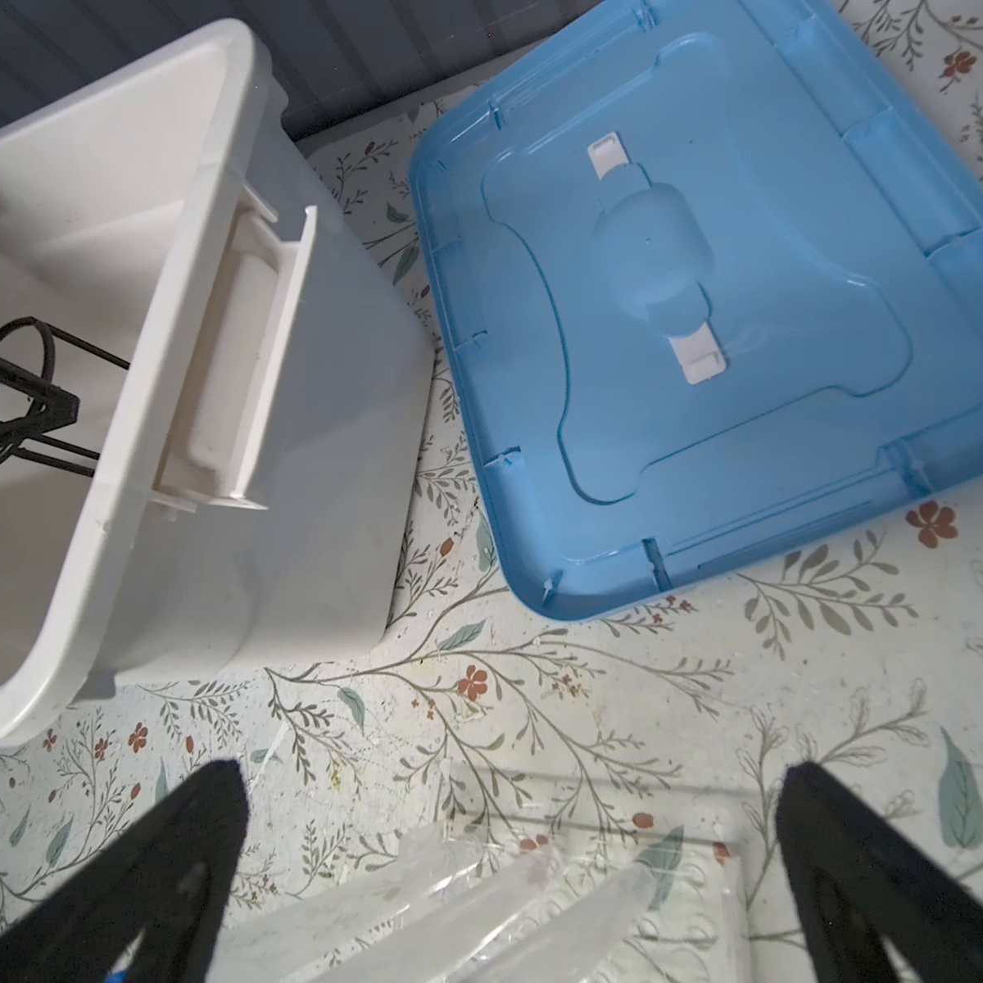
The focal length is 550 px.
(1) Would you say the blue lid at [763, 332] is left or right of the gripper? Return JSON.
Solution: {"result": "right"}
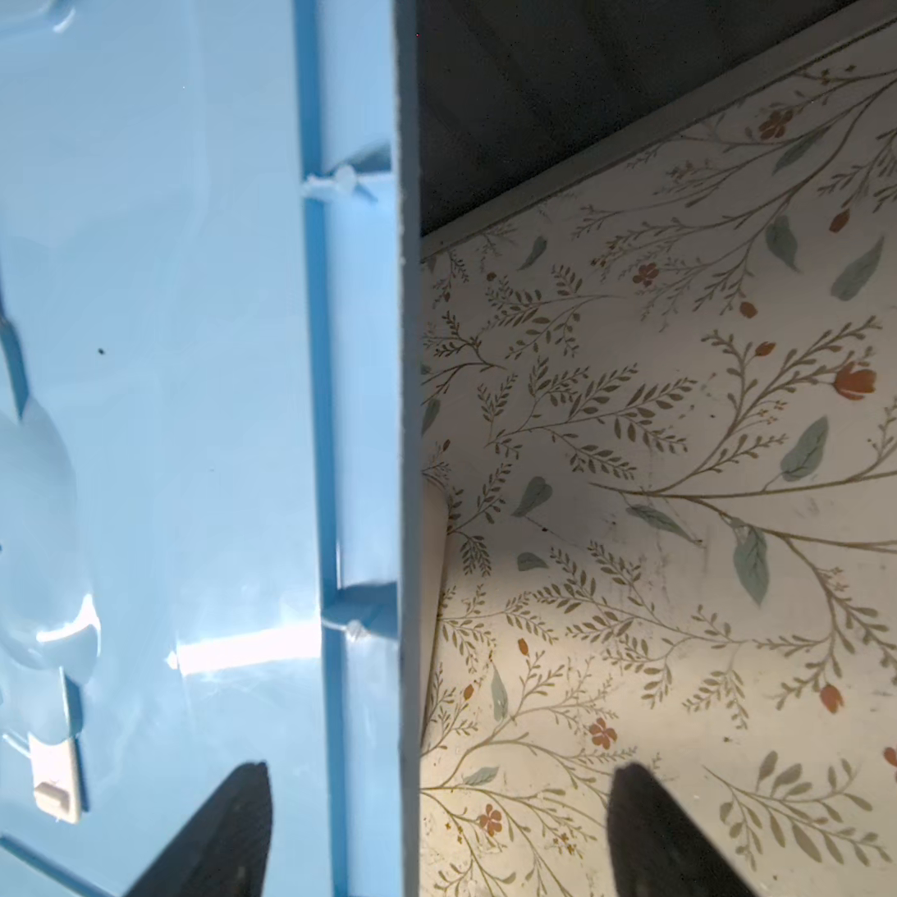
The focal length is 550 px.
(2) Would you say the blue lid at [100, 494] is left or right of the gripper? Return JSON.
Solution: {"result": "left"}
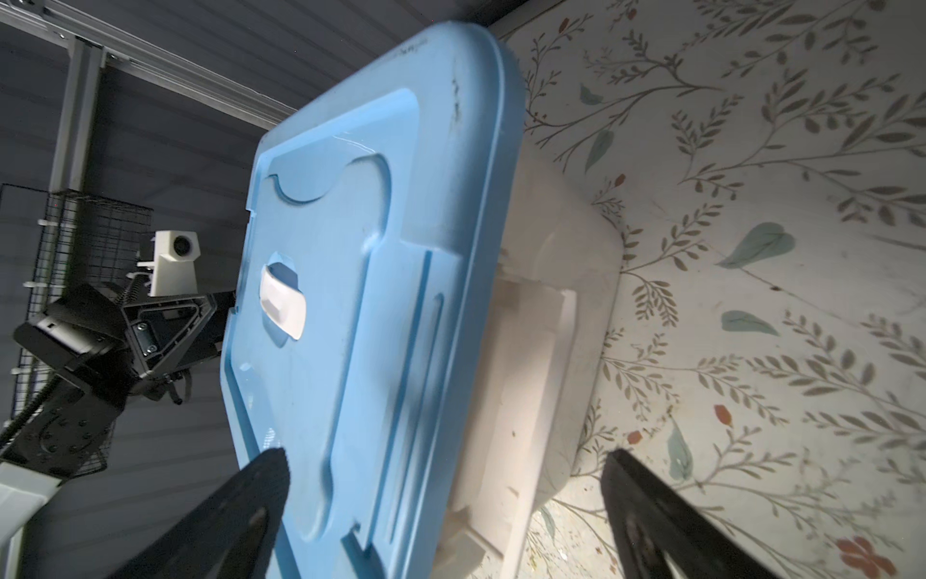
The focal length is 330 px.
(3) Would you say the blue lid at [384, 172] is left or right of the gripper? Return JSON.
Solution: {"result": "left"}
